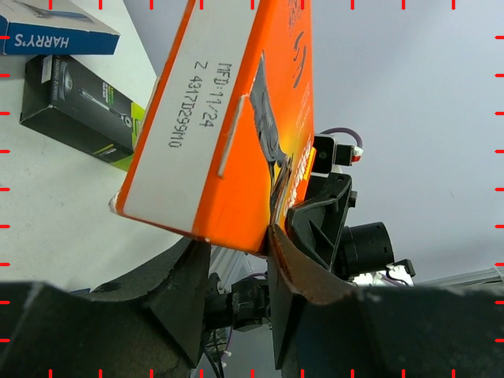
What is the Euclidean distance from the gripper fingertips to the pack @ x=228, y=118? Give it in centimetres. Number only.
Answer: 6.7
